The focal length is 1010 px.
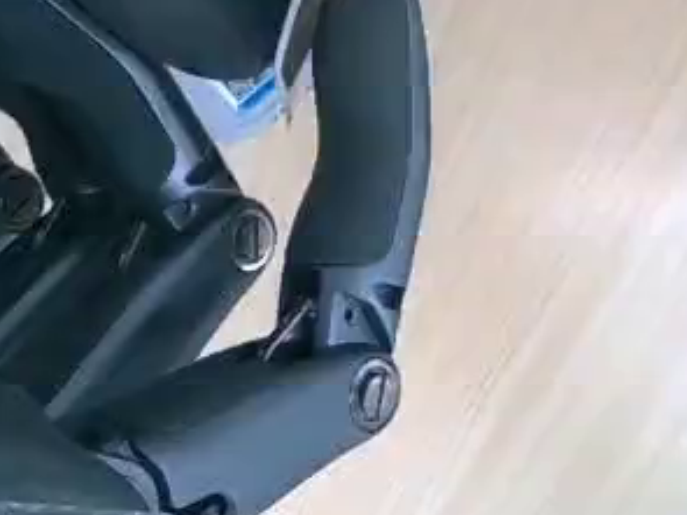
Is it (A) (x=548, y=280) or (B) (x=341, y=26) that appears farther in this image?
(A) (x=548, y=280)

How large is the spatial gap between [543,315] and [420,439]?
67mm

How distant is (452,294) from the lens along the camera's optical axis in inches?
13.94

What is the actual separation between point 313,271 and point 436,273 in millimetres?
215

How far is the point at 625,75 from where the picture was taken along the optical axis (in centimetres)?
33.5

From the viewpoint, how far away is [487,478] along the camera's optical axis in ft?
1.464

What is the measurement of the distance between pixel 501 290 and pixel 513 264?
0.011 meters

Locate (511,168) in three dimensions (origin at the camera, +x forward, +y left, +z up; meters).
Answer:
(0.331, -0.055, 0.029)

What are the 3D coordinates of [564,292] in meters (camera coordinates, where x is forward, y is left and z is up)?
(0.392, -0.084, -0.013)

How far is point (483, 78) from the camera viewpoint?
0.300 meters

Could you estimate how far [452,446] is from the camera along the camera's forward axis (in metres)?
0.413

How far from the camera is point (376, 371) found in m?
0.131

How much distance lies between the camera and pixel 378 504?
409 mm

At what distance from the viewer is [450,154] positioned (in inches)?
12.26

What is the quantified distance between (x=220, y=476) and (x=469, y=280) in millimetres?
248

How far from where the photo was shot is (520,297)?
377 millimetres

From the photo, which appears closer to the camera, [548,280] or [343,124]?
[343,124]

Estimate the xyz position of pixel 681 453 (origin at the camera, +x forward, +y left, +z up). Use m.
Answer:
(0.536, -0.174, -0.100)

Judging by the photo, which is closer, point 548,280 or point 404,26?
point 404,26

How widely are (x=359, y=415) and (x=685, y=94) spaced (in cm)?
27.0
